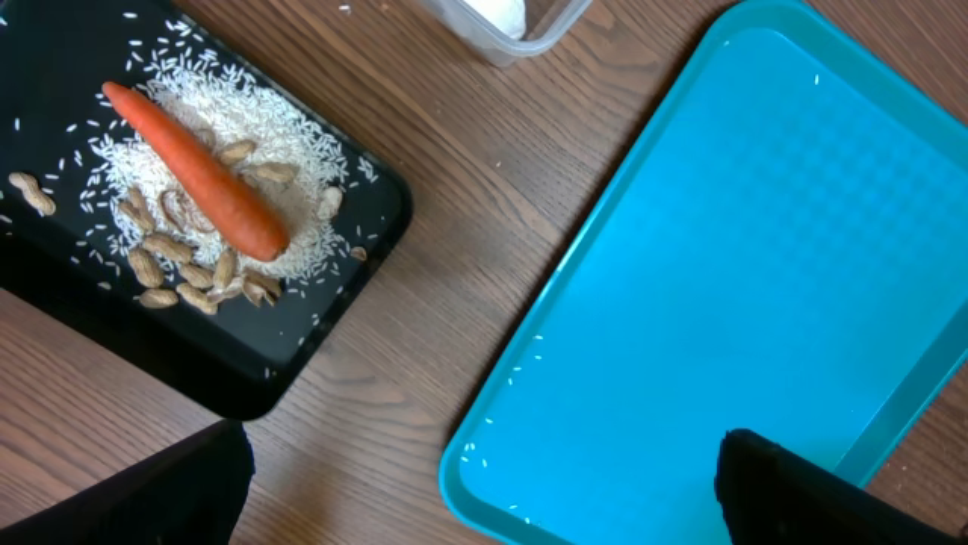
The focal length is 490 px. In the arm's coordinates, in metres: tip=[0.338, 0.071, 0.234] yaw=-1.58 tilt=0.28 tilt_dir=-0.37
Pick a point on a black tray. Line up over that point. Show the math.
Black tray: pixel (230, 358)
Going straight down, the gripper lands at: (449, 253)
Offset right in the image ≈ -0.147 m
Offset up in the image ≈ -0.070 m
Image right, in the arm's axes = (cos(yaw), sin(yaw)) = (cos(-1.58), sin(-1.58)) = (-0.009, -1.000)
Image up, in the arm's axes = (-sin(yaw), cos(yaw)) = (1.000, -0.009)
Move = offset right × image right + offset up × image up = -0.147 × (-0.009, -1.000) + (-0.070) × (1.000, -0.009) = (-0.069, 0.148) m
Target = tip + move = (0.338, 0.071) + (-0.069, 0.148) = (0.269, 0.219) m
Length of the move = √((-0.069)² + 0.148²) = 0.163 m
Lined up before moving (within 0.02 m)? 0.163 ≥ 0.02, so no
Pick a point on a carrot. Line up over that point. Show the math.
Carrot: pixel (247, 221)
Going straight down, the gripper lands at: (449, 253)
Offset right in the image ≈ -0.116 m
Offset up in the image ≈ 0.024 m
Image right, in the arm's axes = (cos(yaw), sin(yaw)) = (cos(-1.58), sin(-1.58)) = (-0.009, -1.000)
Image up, in the arm's axes = (-sin(yaw), cos(yaw)) = (1.000, -0.009)
Move = offset right × image right + offset up × image up = -0.116 × (-0.009, -1.000) + 0.024 × (1.000, -0.009) = (0.025, 0.116) m
Target = tip + move = (0.338, 0.071) + (0.025, 0.116) = (0.363, 0.187) m
Length of the move = √(0.025² + 0.116²) = 0.119 m
Lined up before moving (within 0.02 m)? 0.119 ≥ 0.02, so no
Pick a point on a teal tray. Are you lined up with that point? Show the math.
Teal tray: pixel (750, 303)
Going straight down, the gripper lands at: (449, 253)
Offset right in the image ≈ 0.216 m
Offset up in the image ≈ -0.036 m
Image right, in the arm's axes = (cos(yaw), sin(yaw)) = (cos(-1.58), sin(-1.58)) = (-0.009, -1.000)
Image up, in the arm's axes = (-sin(yaw), cos(yaw)) = (1.000, -0.009)
Move = offset right × image right + offset up × image up = 0.216 × (-0.009, -1.000) + (-0.036) × (1.000, -0.009) = (-0.038, -0.216) m
Target = tip + move = (0.338, 0.071) + (-0.038, -0.216) = (0.300, -0.145) m
Length of the move = √((-0.038)² + (-0.216)²) = 0.219 m
Lined up (within 0.02 m)? 0.219 ≥ 0.02, so no
